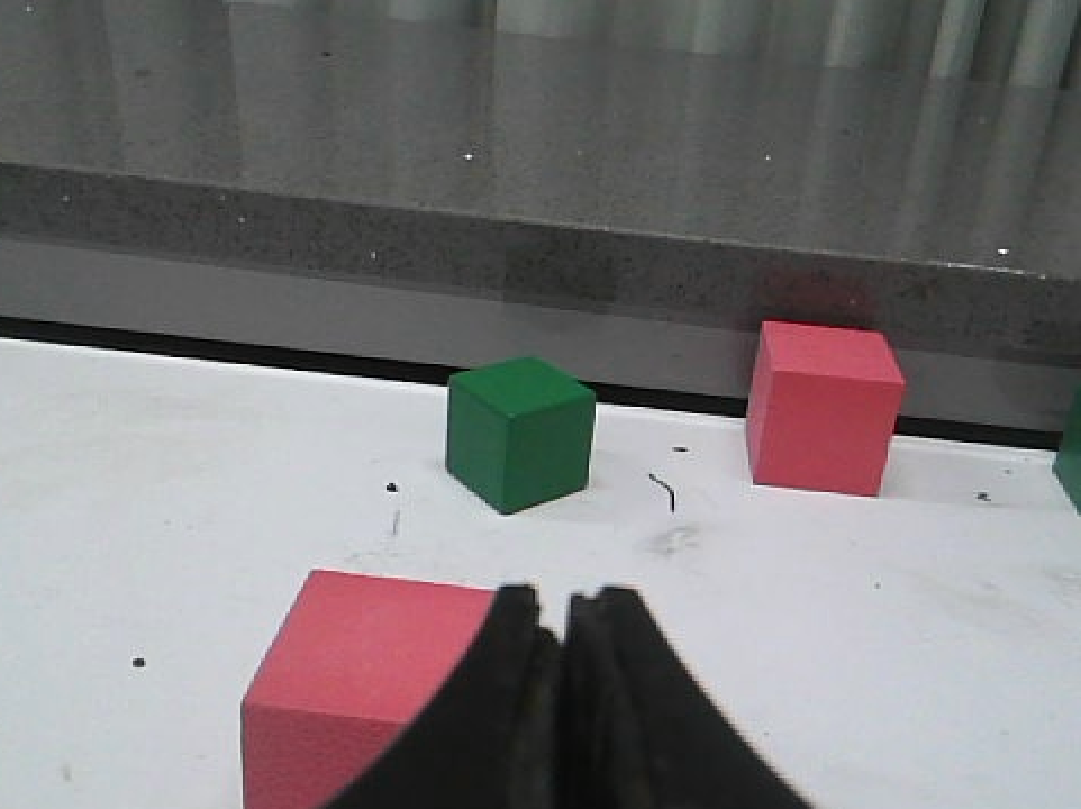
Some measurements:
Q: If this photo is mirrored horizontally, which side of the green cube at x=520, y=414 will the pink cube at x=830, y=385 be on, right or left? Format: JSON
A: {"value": "left"}
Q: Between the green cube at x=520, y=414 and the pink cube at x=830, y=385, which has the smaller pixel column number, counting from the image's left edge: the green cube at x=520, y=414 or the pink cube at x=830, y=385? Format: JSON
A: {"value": "the green cube"}
